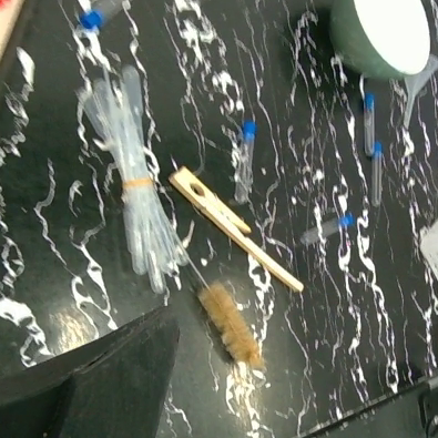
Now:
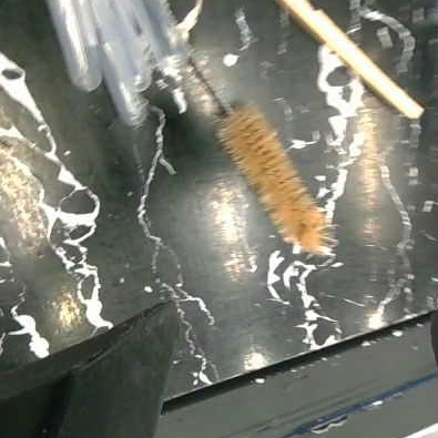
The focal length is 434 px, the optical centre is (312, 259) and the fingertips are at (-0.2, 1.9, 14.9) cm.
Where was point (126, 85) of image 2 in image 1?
[160, 271]
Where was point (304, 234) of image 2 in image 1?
[250, 358]
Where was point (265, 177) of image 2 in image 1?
[226, 322]
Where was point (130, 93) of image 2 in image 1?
[159, 276]
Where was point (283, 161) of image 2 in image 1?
[237, 312]
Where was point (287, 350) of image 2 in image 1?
out of view
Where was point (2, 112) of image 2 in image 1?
[85, 288]
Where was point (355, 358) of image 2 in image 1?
out of view
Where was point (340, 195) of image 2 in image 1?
[265, 338]
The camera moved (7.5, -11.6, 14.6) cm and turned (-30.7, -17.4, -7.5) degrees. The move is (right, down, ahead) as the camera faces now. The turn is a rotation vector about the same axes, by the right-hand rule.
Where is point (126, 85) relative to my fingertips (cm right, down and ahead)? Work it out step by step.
In image 1: (160, 271)
Lens distortion: small
Corrected for the turn = (160, 271) rotated by (30.7, 17.4, 7.5) degrees = (305, 9)
Shift in x = 305 - 126 = 179 px
Pixels from centre = 305 - 312 = -7 px
Depth = (focal length · move right - pixels from centre · move ahead) / shift = (434 · 7.5 - (-7) · 14.6) / 179 = (3255 - (-102.2)) / 179 = 3357.2 / 179 = 18.8 cm
Right of the camera = (x - centre x) · depth / focal length = (126 - 312) · 18.8 / 434 = -8.1 cm
Down from the camera = (y - centre y) · depth / focal length = (85 - 259) · 18.8 / 434 = -7.5 cm
Offset = (right, down, depth) - fingertips = (-8.1, -7.5, 18.8) - (-0.2, 1.9, 14.9) = (-7.9, -9.4, 3.9) cm
If I closed now, would that point be between the fingertips? no
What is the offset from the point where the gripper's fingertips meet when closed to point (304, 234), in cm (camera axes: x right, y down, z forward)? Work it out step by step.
In image 1: (250, 358)
Lens distortion: small
Corrected for the turn = (250, 358) rotated by (30.7, 17.4, 7.5) degrees = (389, 118)
Shift in y = 118 - 234 = -116 px
Pixels from centre = 118 - 259 = -141 px
Depth = (focal length · move down - pixels from centre · move ahead) / shift = (434 · (-11.6) - (-141) · 14.6) / (-116) = (-5034.4 - (-2058.6)) / (-116) = -2975.8 / (-116) = 25.7 cm
Right of the camera = (x - centre x) · depth / focal length = (304 - 312) · 25.7 / 434 = -0.5 cm
Down from the camera = (y - centre y) · depth / focal length = (234 - 259) · 25.7 / 434 = -1.5 cm
Offset = (right, down, depth) - fingertips = (-0.5, -1.5, 25.7) - (-0.2, 1.9, 14.9) = (-0.3, -3.4, 10.8) cm
If I closed now, would that point be between the fingertips? no
